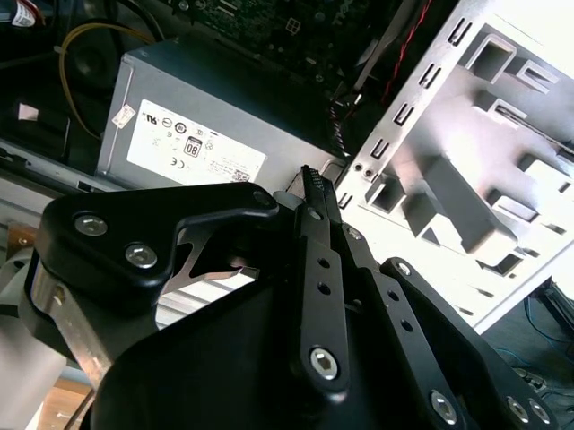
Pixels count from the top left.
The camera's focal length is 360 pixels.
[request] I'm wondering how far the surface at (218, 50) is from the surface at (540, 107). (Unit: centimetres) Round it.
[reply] 31 cm
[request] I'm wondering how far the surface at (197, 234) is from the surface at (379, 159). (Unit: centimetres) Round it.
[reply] 13 cm
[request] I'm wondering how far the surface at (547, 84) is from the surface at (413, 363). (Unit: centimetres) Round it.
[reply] 36 cm
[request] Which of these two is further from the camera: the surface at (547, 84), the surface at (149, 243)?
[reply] the surface at (547, 84)
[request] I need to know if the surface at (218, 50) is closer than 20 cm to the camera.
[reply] no
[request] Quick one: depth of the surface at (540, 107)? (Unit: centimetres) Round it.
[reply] 34 cm
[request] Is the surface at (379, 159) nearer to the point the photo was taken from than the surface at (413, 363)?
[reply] no
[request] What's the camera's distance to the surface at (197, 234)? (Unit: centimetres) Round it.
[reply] 10 cm
